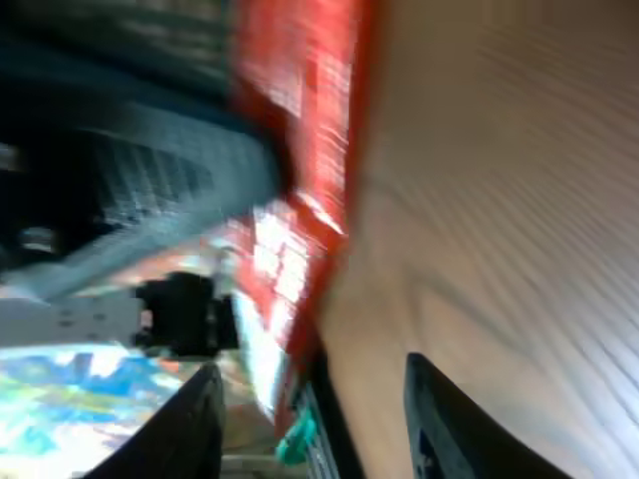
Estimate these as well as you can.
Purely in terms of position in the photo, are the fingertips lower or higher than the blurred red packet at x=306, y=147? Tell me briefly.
In the photo, the fingertips appear lower than the blurred red packet at x=306, y=147.
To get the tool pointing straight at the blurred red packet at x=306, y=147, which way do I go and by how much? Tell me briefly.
Translate 0.001 m right and 0.054 m up.
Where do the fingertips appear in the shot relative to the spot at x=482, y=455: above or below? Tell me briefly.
The fingertips appear above the spot at x=482, y=455 in the shot.
